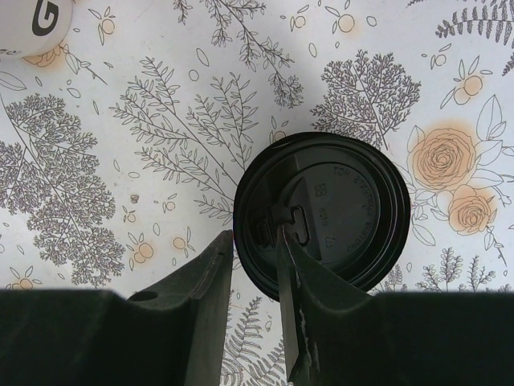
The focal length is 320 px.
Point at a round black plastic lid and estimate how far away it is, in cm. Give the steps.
Pixel: (324, 185)
Edges: (233, 222), (409, 203)
Apparent size = √((409 - 233)² + (222 - 203)²) = 177 px
Physical size ≈ 9.8 cm
Distance from the camera = focal length × physical size / apparent size = 320 × 9.8 / 177 = 17.7 cm
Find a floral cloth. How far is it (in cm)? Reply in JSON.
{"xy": [134, 126], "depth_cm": 19.4}
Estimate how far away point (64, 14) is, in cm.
17.1
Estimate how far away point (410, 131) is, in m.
0.188
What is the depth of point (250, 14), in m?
0.175
